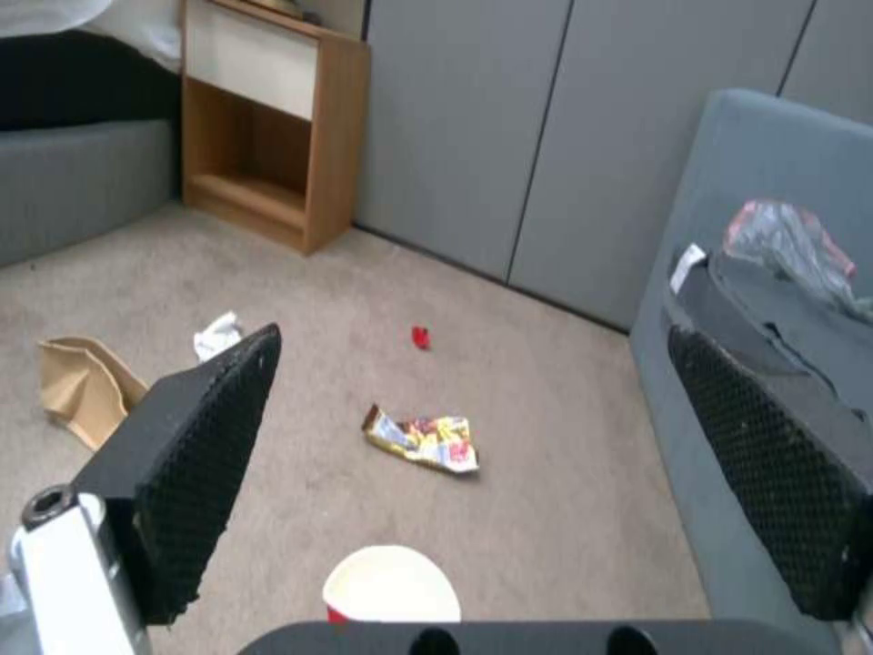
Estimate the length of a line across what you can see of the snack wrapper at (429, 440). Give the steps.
Real span ≈ 19.1 cm
Opposite edges: (364, 432), (473, 447)
Apparent span = √((473 − 364)² + (447 − 432)²) = 110 px
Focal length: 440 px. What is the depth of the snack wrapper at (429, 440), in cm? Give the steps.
Distance from the camera = focal length × real span / apparent span = 440 × 19.1 / 110 = 76.4 cm
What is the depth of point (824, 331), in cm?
79.9
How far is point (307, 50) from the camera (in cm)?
112.7
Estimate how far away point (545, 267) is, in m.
1.51
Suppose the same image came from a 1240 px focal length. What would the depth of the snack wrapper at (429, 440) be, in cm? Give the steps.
Distance from the camera = focal length × real span / apparent span = 1240 × 19.1 / 110 = 215.3 cm
